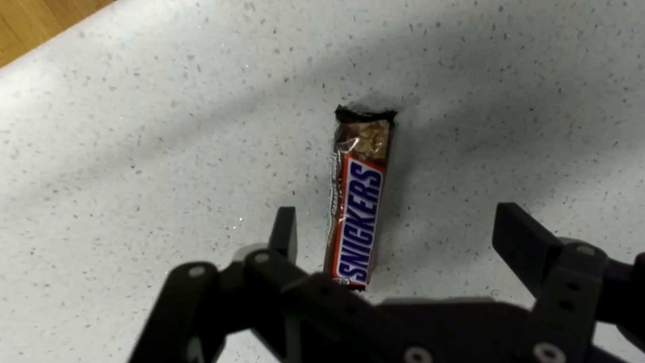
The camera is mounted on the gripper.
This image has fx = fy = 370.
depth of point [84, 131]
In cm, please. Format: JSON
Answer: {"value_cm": 20.3}
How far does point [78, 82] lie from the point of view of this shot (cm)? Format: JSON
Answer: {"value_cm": 19.4}
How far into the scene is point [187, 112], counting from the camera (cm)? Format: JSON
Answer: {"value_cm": 20.4}
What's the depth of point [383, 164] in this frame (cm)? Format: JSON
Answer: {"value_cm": 20.1}
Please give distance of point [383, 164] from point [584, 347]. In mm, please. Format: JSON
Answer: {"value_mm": 138}
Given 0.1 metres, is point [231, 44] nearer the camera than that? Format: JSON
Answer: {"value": false}
